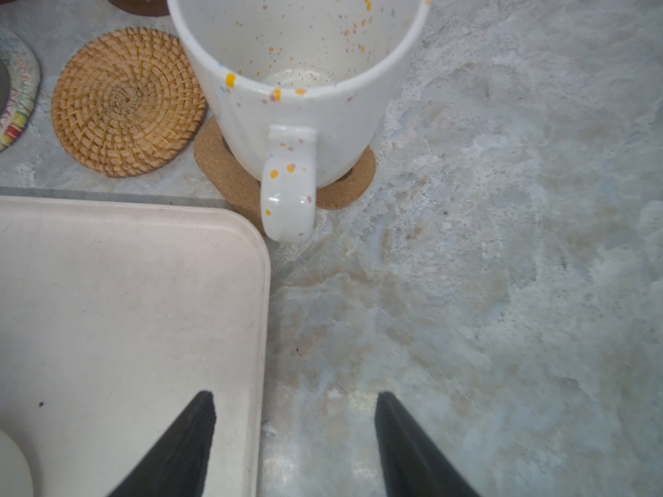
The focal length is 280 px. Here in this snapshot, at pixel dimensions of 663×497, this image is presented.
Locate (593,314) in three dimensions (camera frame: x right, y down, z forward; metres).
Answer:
(0.158, 0.038, 0.196)

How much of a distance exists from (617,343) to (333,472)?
0.185 metres

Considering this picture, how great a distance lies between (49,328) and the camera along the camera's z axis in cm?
14.7

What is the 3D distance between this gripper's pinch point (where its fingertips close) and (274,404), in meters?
0.078

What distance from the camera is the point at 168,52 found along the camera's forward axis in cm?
18.4

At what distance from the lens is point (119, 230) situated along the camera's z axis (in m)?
0.161

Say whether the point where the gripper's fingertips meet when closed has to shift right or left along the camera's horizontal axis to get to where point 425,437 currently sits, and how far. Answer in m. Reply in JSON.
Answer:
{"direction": "right", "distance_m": 0.038}

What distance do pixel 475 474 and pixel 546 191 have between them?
170mm

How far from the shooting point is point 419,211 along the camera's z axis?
0.193m

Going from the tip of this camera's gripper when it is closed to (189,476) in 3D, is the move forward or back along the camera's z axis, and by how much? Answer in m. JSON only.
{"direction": "back", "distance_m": 0.023}

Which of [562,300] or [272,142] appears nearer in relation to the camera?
[272,142]

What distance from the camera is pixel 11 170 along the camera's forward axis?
162mm

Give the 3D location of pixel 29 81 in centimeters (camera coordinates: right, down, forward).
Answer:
(-21.1, -11.0, 16.7)

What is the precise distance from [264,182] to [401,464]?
83 millimetres

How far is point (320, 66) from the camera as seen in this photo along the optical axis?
177 mm

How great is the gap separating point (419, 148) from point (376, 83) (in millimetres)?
119

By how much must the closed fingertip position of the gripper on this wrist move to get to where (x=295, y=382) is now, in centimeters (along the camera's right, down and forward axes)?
(-0.8, 2.4, 7.1)

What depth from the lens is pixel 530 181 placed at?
20.6cm

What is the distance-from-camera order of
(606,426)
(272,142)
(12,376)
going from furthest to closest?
(606,426) > (12,376) > (272,142)

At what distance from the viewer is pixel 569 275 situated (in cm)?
19.8

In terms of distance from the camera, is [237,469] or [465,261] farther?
[465,261]

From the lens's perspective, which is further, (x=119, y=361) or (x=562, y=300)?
(x=562, y=300)

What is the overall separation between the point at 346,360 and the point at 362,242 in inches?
2.71

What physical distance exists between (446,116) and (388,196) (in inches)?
2.77

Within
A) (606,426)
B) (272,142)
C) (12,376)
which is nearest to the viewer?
(272,142)

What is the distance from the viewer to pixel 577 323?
7.61 inches

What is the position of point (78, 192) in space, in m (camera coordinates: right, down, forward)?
(-0.169, -0.035, 0.165)
